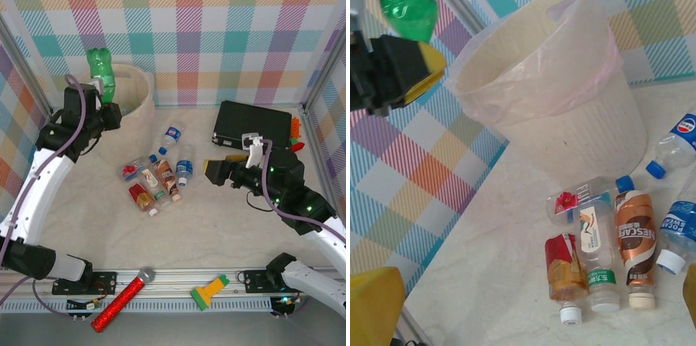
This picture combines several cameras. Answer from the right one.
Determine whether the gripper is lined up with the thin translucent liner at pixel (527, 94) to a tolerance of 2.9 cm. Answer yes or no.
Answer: yes
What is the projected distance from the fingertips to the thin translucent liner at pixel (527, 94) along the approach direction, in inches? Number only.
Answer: 12.3
